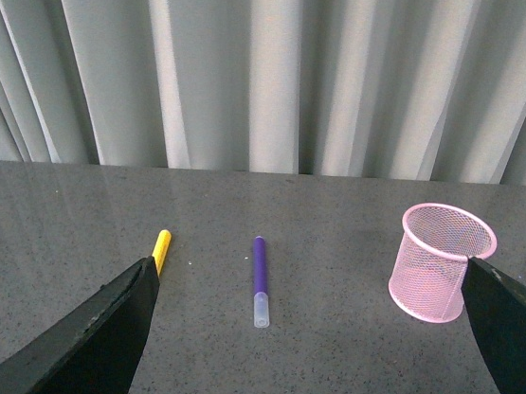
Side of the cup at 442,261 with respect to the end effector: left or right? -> right
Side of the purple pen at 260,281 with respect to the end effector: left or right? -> left
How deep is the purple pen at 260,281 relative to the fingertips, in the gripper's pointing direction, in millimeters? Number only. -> 245
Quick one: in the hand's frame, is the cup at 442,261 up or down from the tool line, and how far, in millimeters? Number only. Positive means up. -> -161
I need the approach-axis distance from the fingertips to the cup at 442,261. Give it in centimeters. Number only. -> 19.4
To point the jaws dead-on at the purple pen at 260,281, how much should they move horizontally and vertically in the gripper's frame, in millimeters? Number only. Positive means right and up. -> -22, -233
